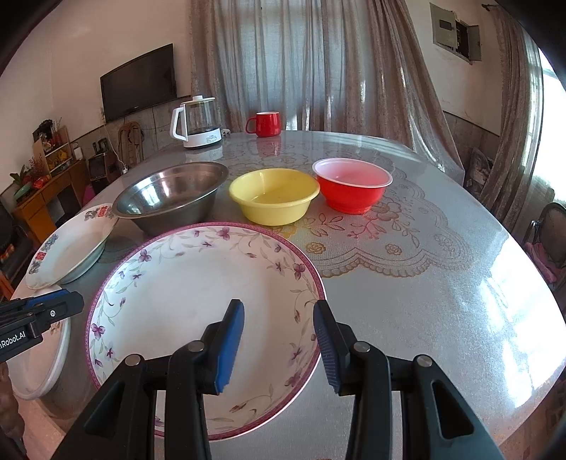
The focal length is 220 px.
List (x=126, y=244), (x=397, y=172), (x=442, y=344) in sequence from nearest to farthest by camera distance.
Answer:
(x=442, y=344)
(x=126, y=244)
(x=397, y=172)

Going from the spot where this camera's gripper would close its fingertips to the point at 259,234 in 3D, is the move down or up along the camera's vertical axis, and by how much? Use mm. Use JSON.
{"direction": "up", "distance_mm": 49}

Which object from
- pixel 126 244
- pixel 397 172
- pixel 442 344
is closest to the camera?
pixel 442 344

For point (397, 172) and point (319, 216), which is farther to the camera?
point (397, 172)

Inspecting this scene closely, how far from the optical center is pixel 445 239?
240mm

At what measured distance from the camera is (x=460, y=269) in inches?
7.76

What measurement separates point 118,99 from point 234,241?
8.297 ft

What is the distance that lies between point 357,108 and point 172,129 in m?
1.500

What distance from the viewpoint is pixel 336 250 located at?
23.0 centimetres

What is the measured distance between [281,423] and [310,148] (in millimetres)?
599

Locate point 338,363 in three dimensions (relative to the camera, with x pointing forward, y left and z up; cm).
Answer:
(6.7, -2.1, -4.1)

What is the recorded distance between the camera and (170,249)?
0.703 ft

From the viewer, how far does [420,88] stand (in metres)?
1.122

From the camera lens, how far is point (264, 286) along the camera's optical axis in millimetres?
186

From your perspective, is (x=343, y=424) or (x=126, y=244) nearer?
(x=343, y=424)

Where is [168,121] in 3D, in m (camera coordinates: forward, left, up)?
(1.676, 1.079, 1.234)

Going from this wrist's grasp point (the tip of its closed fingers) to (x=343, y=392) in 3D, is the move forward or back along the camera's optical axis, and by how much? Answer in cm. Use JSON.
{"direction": "back", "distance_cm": 7.0}

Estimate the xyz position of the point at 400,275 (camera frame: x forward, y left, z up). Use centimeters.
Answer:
(19.9, -12.7, -2.9)

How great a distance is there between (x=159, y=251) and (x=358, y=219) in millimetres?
247

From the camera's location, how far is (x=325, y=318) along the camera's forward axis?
92 mm

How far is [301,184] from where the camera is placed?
0.957 feet

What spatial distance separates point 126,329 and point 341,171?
0.346m

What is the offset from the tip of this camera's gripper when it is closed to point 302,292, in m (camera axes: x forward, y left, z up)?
(0.043, -0.018, 0.001)

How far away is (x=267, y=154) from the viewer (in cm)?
50.8

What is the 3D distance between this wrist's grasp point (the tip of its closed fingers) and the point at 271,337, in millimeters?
37

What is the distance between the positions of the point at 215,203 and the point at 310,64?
1.724 metres

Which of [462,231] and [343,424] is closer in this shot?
[343,424]
